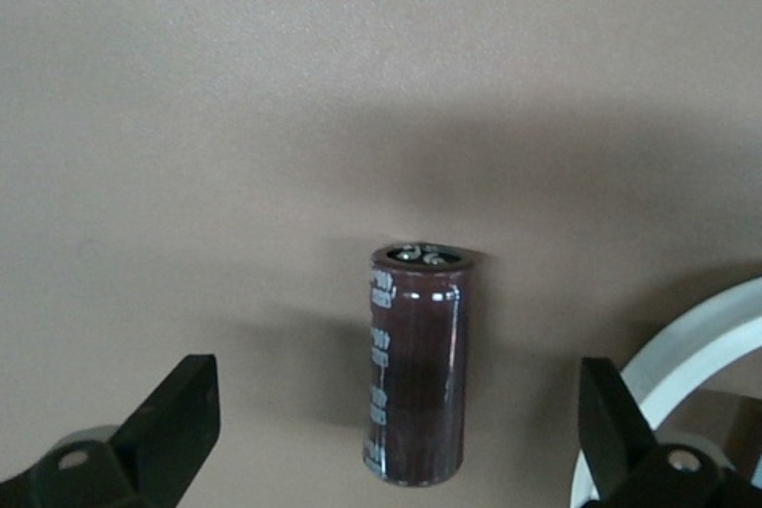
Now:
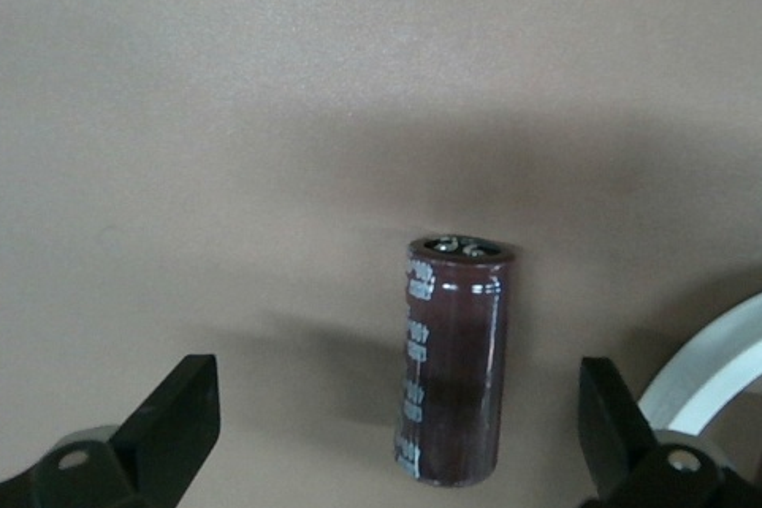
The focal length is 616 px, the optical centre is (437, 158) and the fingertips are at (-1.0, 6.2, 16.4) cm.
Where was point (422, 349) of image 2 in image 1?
[384, 355]
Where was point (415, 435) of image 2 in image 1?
[381, 438]
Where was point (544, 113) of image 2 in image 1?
[525, 105]
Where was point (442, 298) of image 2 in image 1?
[403, 306]
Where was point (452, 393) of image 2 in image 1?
[414, 398]
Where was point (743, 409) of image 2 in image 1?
[700, 405]
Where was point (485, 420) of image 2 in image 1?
[448, 423]
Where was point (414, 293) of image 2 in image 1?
[376, 301]
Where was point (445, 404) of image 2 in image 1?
[408, 408]
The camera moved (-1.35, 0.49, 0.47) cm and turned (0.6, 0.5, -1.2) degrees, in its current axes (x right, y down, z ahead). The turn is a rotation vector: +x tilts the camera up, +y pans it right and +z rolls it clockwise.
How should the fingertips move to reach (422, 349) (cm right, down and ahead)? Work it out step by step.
Match in image 1: (384, 355)
Lens distortion: small
With the camera's turn undone = (384, 355) rotated by (-0.6, -0.5, 1.2) degrees = (374, 361)
Parallax in x = 374 - 422 = -48 px
Pixels from centre = 374 - 437 = -63 px
Depth = (focal length * move right - pixels from centre * move ahead) / parallax = (616 * (-1.35) - (-63) * 0.47) / (-48) = (-831.6 - (-29.61)) / (-48) = -801.99 / (-48) = 16.7 cm
Right of the camera = (x - centre x) * depth / focal length = (422 - 437) * 16.7 / 616 = -0.4 cm
Down from the camera = (y - centre y) * depth / focal length = (349 - 158) * 16.7 / 616 = 5.2 cm
Offset = (right, down, depth) - fingertips = (-0.4, 5.2, 16.7) - (-1.0, 6.2, 16.4) = (0.6, -1.0, 0.3) cm
Between the fingers? yes
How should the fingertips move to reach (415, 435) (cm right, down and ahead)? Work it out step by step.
Match in image 1: (381, 438)
Lens distortion: small
With the camera's turn undone = (381, 438) rotated by (-0.6, -0.5, 1.2) degrees = (369, 445)
Parallax in x = 369 - 415 = -46 px
Pixels from centre = 369 - 437 = -68 px
Depth = (focal length * move right - pixels from centre * move ahead) / parallax = (616 * (-1.35) - (-68) * 0.47) / (-46) = (-831.6 - (-31.96)) / (-46) = -799.64 / (-46) = 17.4 cm
Right of the camera = (x - centre x) * depth / focal length = (415 - 437) * 17.4 / 616 = -0.6 cm
Down from the camera = (y - centre y) * depth / focal length = (435 - 158) * 17.4 / 616 = 7.8 cm
Offset = (right, down, depth) - fingertips = (-0.6, 7.8, 17.4) - (-1.0, 6.2, 16.4) = (0.4, 1.6, 1.0) cm
Between the fingers? maybe
